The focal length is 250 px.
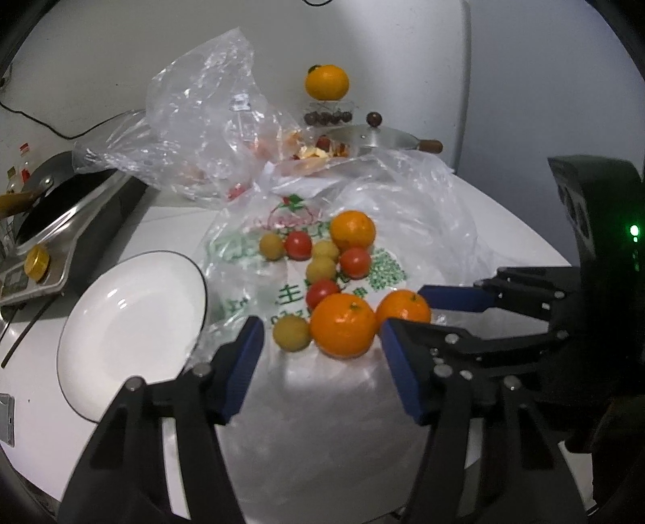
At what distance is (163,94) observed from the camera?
0.208m

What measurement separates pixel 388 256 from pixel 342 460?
0.631ft

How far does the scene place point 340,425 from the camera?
127 mm

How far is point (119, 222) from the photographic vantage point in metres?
0.311

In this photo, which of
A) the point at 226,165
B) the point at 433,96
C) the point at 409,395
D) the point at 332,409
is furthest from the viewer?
the point at 433,96

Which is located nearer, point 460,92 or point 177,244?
point 177,244

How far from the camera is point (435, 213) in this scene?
0.252 meters

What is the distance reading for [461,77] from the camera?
0.583 m

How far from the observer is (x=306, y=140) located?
0.446m

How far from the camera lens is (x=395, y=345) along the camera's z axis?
9.5 cm

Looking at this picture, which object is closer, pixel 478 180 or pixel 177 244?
pixel 177 244

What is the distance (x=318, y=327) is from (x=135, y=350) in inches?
6.25

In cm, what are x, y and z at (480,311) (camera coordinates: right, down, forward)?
(11.1, 3.6, 14.3)

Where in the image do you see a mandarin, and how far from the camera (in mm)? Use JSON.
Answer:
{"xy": [343, 324], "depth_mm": 149}

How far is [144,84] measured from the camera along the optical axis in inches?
14.39

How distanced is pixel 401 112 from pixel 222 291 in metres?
0.727

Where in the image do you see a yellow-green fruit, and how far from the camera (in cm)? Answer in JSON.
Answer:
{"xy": [291, 332], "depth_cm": 16.3}

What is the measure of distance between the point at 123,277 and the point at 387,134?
1.454 feet

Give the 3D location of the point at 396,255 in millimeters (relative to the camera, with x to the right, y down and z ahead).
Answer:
(78, -5, 248)
